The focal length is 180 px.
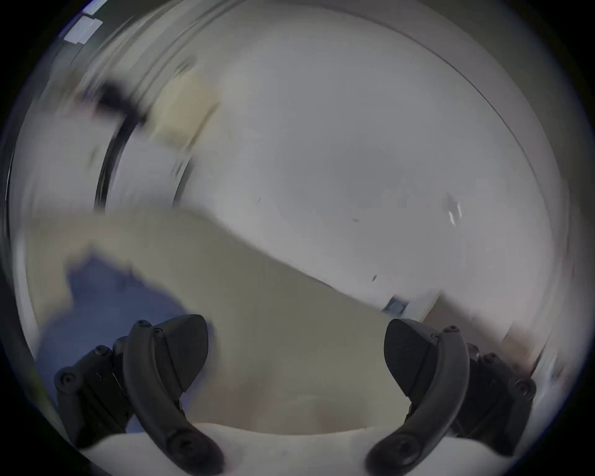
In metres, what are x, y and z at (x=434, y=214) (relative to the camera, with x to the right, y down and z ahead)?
(1.008, -0.175, 1.035)

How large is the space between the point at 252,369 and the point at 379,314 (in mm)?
990

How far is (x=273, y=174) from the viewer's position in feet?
3.677

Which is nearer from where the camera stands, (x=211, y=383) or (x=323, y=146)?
(x=211, y=383)

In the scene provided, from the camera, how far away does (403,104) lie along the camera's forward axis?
0.937 meters

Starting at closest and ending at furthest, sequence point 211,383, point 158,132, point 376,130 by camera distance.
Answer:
point 211,383 < point 158,132 < point 376,130

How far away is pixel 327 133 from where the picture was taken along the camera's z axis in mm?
1045

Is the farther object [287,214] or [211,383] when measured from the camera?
[287,214]

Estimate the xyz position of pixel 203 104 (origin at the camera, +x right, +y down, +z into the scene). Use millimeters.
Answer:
(-675, -957, 895)

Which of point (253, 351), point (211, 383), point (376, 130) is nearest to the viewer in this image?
point (211, 383)

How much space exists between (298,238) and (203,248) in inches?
24.25

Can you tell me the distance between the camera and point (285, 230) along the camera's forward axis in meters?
1.155

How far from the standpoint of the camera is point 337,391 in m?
0.341

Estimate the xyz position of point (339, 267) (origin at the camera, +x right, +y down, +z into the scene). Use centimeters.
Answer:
(28.1, 19.4, 114.8)

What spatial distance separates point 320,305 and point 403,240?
75.6 centimetres

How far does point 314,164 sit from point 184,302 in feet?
3.420

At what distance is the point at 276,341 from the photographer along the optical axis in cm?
44.7

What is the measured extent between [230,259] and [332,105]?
3.974ft

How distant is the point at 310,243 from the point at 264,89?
1.246 metres

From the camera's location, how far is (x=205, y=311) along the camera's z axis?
410 mm

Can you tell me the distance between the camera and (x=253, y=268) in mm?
816

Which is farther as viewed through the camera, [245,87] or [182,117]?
[245,87]

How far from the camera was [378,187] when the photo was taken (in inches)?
41.78
